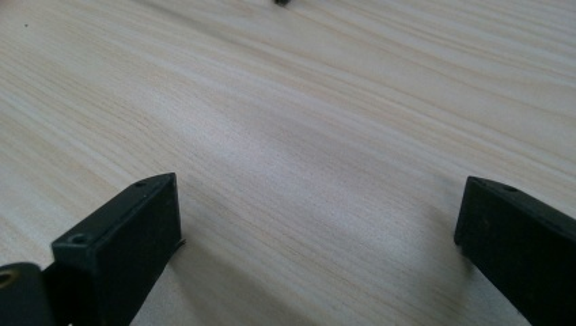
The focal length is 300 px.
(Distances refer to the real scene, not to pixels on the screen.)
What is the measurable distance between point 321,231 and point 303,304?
0.91 inches

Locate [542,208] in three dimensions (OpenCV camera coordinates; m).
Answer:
(0.056, 0.010, 0.065)

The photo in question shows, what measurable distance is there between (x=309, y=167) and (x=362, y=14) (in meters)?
0.092

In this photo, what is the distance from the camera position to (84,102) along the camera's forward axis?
124 millimetres

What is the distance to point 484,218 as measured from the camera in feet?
0.243

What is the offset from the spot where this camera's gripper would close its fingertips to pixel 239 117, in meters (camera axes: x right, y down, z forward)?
(-0.028, -0.025, 0.007)

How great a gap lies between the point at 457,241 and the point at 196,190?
0.090m

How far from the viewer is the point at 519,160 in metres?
0.111

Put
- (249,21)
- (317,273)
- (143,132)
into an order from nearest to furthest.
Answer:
(317,273) → (143,132) → (249,21)

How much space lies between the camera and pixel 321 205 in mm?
103

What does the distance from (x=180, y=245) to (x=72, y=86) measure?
9.0 centimetres

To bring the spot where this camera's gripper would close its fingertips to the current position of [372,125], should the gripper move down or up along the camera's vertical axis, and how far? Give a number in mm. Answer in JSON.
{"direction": "up", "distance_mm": 21}

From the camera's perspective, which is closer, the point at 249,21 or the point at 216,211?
the point at 216,211

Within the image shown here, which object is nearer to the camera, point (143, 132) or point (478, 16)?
point (143, 132)

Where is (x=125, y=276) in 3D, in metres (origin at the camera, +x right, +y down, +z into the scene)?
(-0.033, 0.024, 0.061)

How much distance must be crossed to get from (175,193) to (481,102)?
0.410 feet

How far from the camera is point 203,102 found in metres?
0.123

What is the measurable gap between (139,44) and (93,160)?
0.063m

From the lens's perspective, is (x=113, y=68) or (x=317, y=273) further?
(x=113, y=68)

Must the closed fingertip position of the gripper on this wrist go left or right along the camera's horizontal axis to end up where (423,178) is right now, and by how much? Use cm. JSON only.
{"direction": "right", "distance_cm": 4.1}

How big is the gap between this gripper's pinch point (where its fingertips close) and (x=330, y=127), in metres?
0.023

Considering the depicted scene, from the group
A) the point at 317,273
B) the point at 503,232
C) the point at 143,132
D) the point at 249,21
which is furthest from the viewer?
the point at 249,21

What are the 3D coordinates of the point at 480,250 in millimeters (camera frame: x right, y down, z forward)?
(50, 23, 75)

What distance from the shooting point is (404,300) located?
89mm

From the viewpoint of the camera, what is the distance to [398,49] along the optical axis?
13.8cm

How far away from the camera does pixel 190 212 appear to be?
0.334 feet

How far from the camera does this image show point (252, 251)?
3.77 inches
